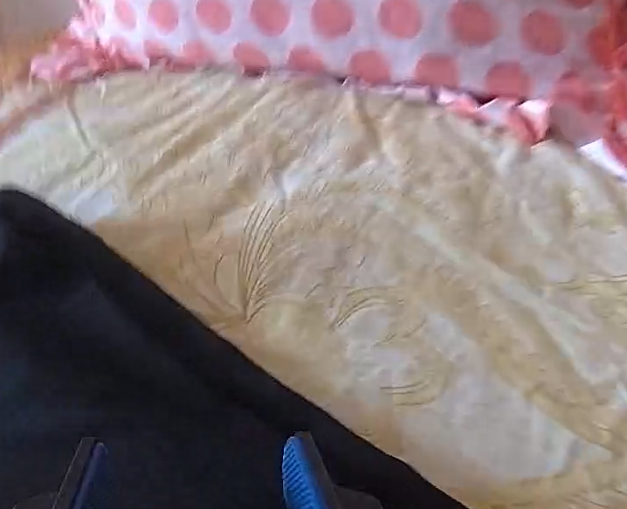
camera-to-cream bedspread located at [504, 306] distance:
0.221 m
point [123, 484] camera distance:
0.147 m
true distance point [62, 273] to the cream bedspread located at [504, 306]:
0.189 m
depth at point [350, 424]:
0.185 m
